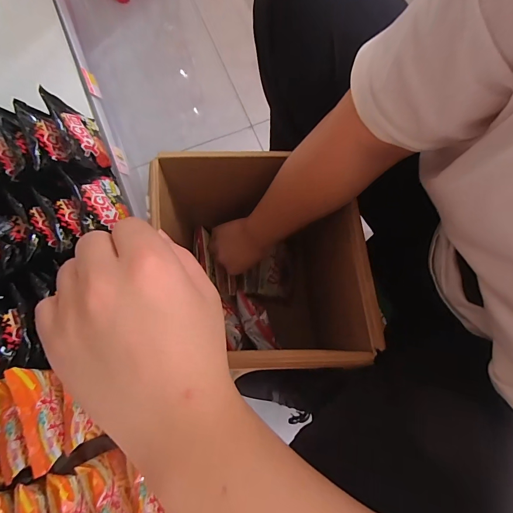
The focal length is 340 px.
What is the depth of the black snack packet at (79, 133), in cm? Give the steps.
Opposite edges: (39, 86), (109, 170)
True size ≈ 20.6 cm
Size in pixels = √((109 - 39)² + (170 - 86)²) = 109 px
Depth = focal length × true size / size in pixels = 340 × 20.6 / 109 = 64.3 cm
